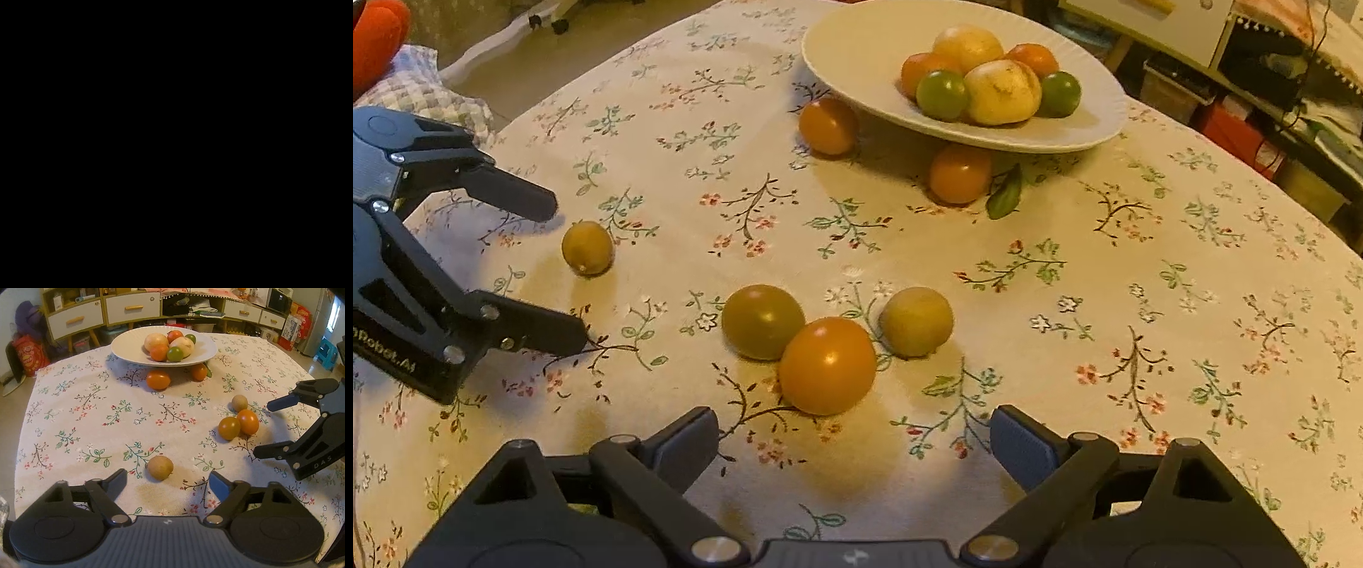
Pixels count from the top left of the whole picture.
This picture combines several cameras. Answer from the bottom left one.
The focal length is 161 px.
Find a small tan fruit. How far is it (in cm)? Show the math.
Pixel: (160, 467)
Endpoints: (150, 459), (169, 475)
Size in the image = √((169 - 150)² + (475 - 459)²) = 25 px
Physical size ≈ 2.5 cm
Depth = focal length · physical size / size in the image = 161 · 2.5 / 25 = 16.1 cm
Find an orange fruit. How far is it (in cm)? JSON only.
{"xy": [247, 421], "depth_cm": 19.0}
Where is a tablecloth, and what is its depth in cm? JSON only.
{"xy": [86, 421], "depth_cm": 20.5}
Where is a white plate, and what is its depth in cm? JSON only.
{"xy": [129, 346], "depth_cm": 28.9}
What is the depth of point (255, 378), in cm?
27.8
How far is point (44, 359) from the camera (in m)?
0.84
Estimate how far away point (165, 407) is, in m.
0.23
